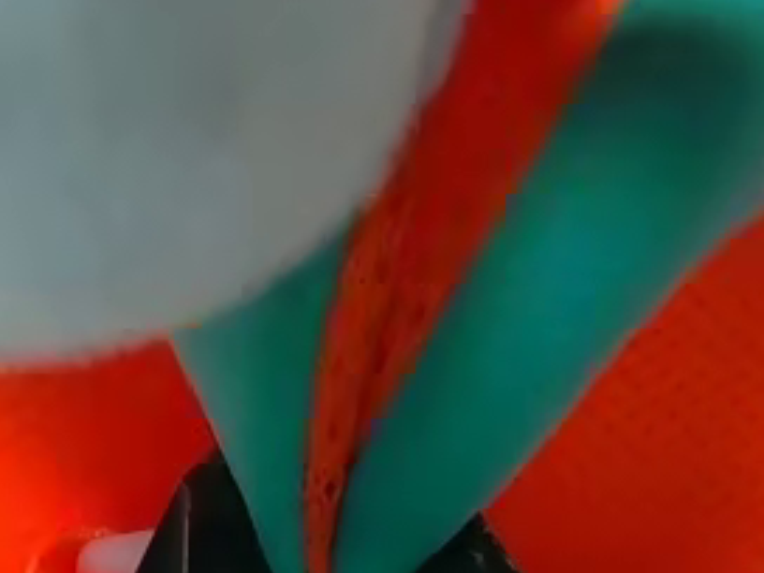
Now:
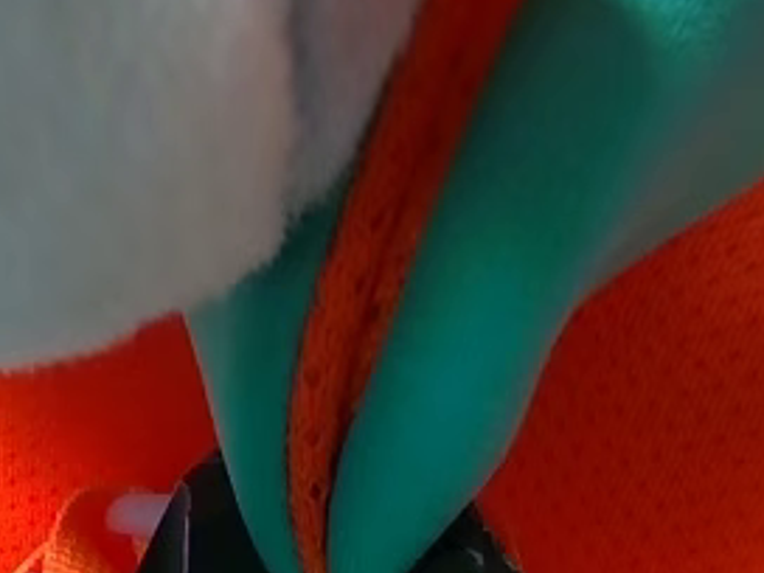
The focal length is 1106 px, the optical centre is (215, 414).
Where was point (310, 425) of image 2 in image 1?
moved
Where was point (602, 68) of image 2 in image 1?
moved
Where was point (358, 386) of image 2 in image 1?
moved
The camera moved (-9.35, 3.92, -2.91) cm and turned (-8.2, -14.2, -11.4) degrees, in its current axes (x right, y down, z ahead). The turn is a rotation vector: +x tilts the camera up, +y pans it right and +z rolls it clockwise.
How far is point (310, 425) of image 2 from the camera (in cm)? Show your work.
Match in image 1: it moved, so can't triangulate
Depth by eye ≈ 8.5 cm
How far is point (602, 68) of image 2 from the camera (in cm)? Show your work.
Match in image 1: it moved, so can't triangulate
Depth by eye ≈ 6.6 cm
